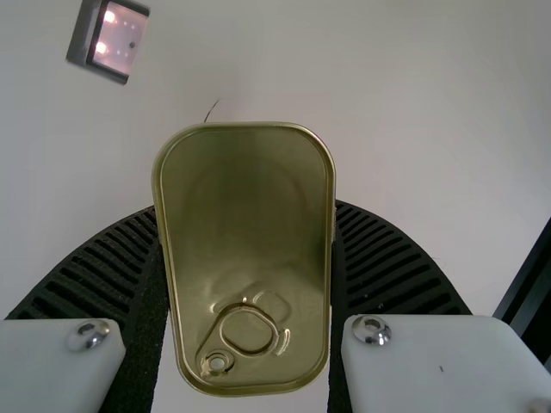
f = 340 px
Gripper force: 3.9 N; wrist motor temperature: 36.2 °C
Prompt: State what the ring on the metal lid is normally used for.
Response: It is pulled to peel the lid open.

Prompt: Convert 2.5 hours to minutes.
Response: 2.5 hours is 150 minutes.

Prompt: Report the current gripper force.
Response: The gripper force is 3.9 N.

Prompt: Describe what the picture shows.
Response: A gold-coloured rectangular tin with a pull ring sits between the black and white jaws of a gripper, above a pale surface.

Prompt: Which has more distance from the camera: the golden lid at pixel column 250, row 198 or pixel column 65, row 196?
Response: Pixel column 65, row 196

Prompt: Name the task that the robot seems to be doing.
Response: Gripping or picking up a tin

